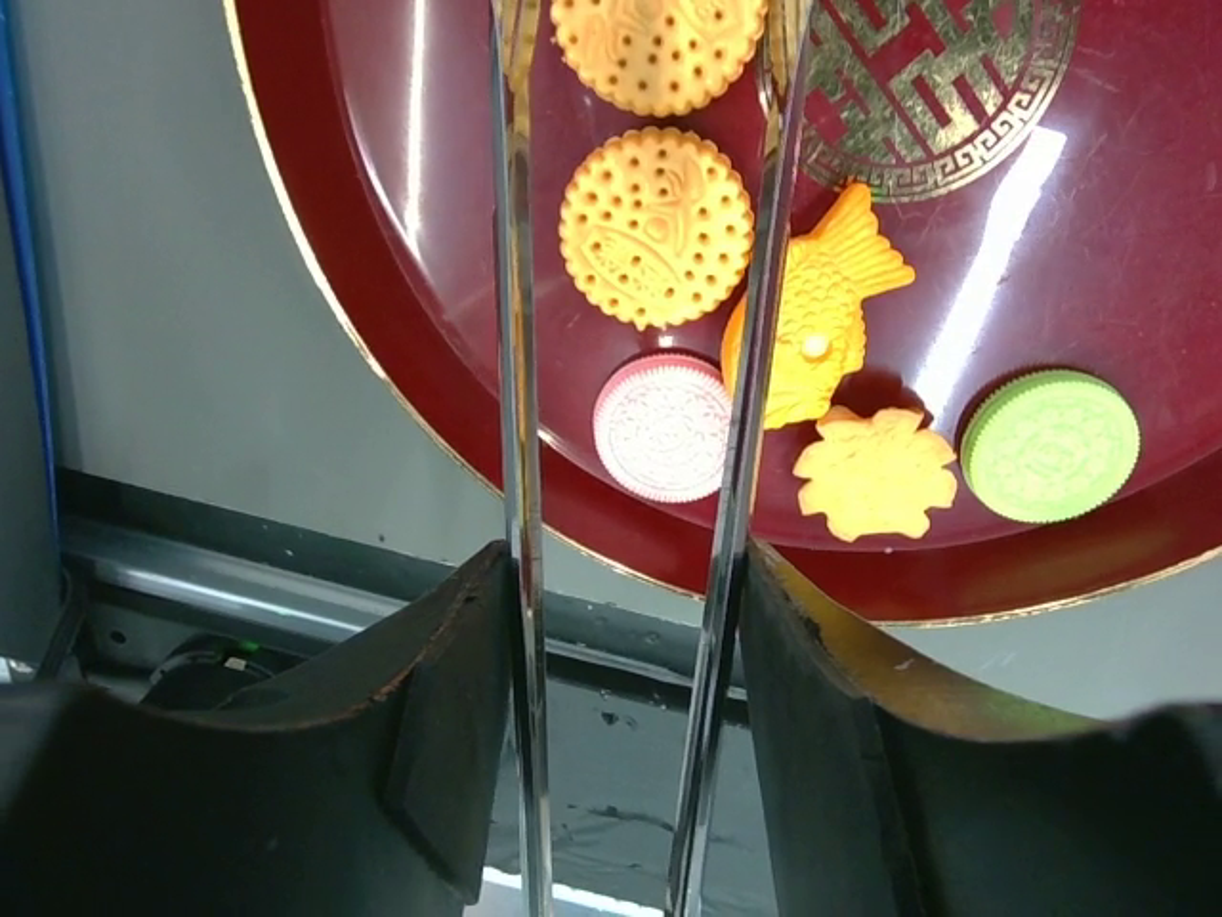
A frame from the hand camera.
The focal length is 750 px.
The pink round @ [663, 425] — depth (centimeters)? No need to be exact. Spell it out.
twenty-one centimetres
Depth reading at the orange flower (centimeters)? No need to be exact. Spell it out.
twenty centimetres
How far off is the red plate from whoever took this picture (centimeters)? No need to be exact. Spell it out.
twenty centimetres
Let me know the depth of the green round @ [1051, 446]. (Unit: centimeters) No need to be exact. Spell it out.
twenty centimetres
